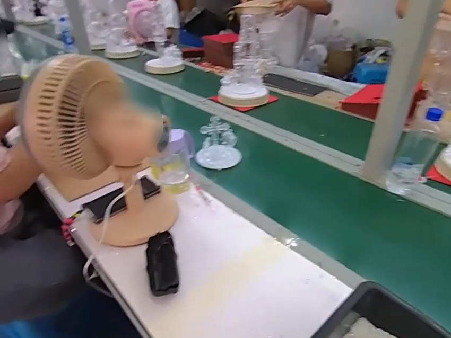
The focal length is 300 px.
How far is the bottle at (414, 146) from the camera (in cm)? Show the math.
Edges: (439, 107), (393, 193)
Actual span ≈ 23.0 cm
Apparent span = sqrt((439 - 393)^2 + (193 - 107)^2) = 98 px
Distance = focal length * actual span / apparent span = 300 * 23.0 / 98 = 70.4 cm
